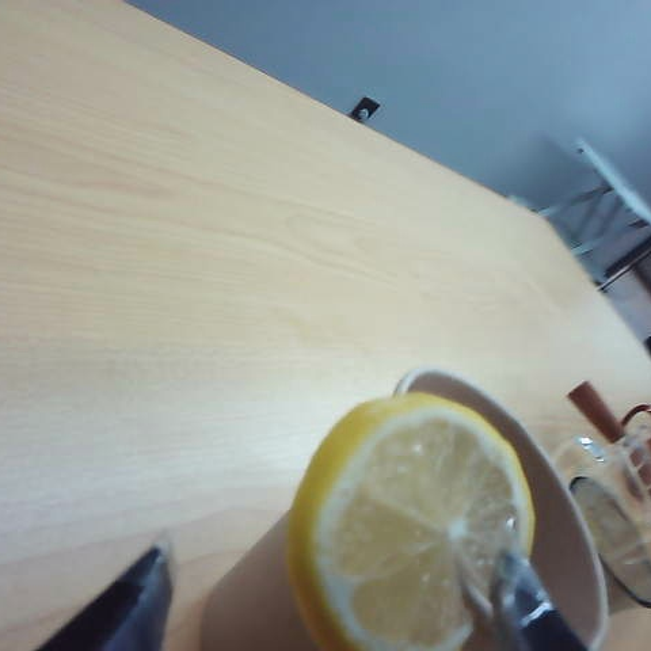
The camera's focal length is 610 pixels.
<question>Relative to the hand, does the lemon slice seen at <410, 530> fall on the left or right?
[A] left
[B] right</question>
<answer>B</answer>
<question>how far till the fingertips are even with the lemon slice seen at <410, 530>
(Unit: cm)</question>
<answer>1.5 cm</answer>
